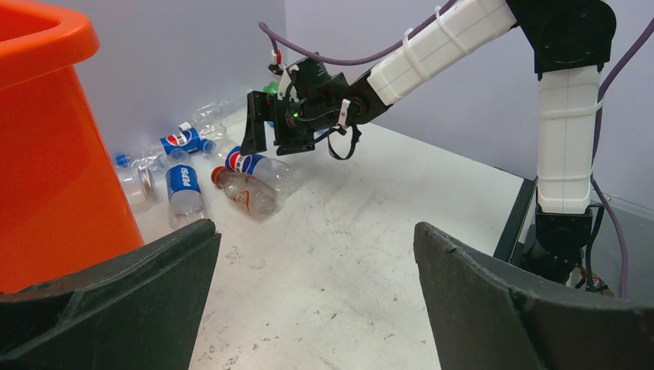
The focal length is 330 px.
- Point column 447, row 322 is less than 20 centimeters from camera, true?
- yes
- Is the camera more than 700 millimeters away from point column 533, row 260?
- no
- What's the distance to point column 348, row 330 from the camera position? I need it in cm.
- I'd say 45.6 centimeters.
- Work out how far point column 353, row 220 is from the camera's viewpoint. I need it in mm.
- Its depth is about 613 millimeters.
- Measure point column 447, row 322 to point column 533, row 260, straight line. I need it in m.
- 0.495 meters
